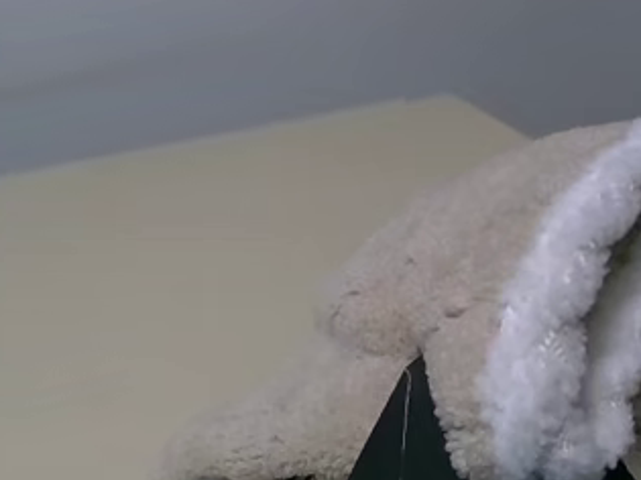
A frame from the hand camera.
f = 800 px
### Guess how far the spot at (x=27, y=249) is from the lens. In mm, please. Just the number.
671

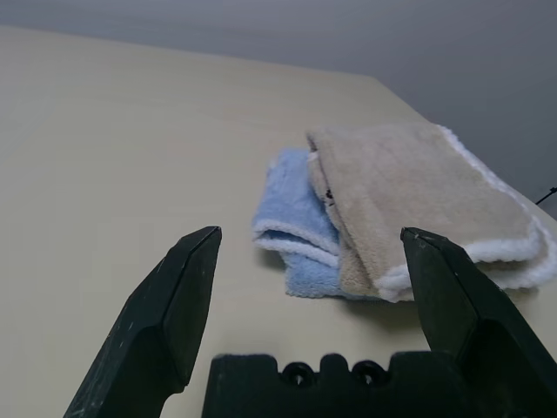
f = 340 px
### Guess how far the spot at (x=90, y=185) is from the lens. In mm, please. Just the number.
297

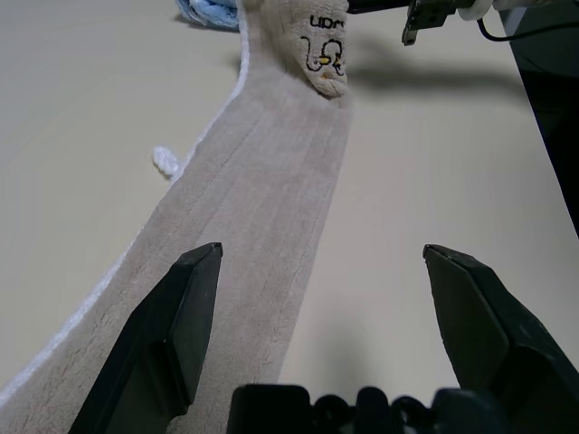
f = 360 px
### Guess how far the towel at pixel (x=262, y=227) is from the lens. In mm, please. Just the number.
227

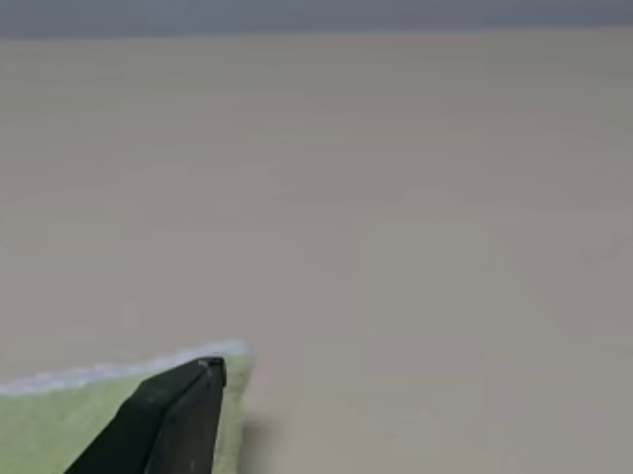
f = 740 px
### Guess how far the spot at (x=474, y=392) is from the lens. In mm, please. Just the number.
297

